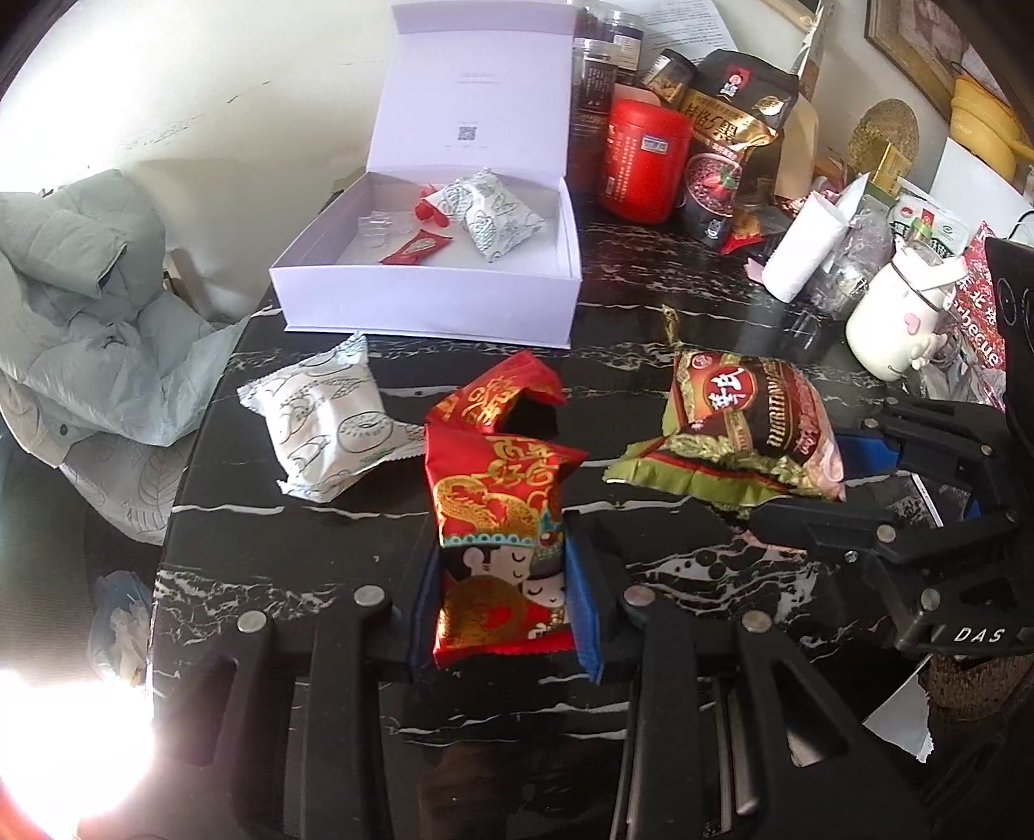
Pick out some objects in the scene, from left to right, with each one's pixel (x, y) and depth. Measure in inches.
white snack packet: [328, 425], 7.3 in
small red packet: [424, 243], 13.8 in
white cardboard box: [470, 85], 13.5 in
small red packet: [481, 406], 8.6 in
white snack packet: [496, 220], 13.0 in
red plastic jar: [647, 144], 13.9 in
green brown snack packet: [739, 431], 4.0 in
small red packet: [745, 230], 15.6 in
white paper roll: [819, 225], 11.3 in

